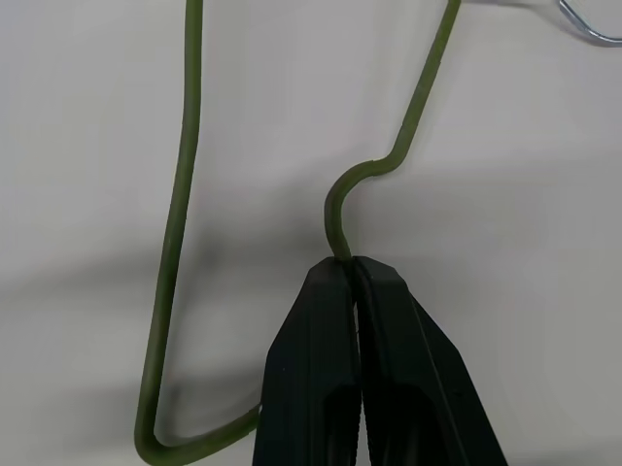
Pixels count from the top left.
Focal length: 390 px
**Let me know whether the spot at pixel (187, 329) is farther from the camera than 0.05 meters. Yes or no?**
yes

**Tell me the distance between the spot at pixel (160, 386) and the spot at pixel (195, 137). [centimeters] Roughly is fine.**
About 6 centimeters.

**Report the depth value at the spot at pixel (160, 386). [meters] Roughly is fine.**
Depth: 0.09 meters.

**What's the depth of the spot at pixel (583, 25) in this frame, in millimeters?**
It's roughly 123 millimeters from the lens.

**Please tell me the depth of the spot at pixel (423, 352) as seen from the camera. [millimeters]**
I'd say 65 millimeters.

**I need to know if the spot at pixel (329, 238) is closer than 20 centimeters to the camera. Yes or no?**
yes

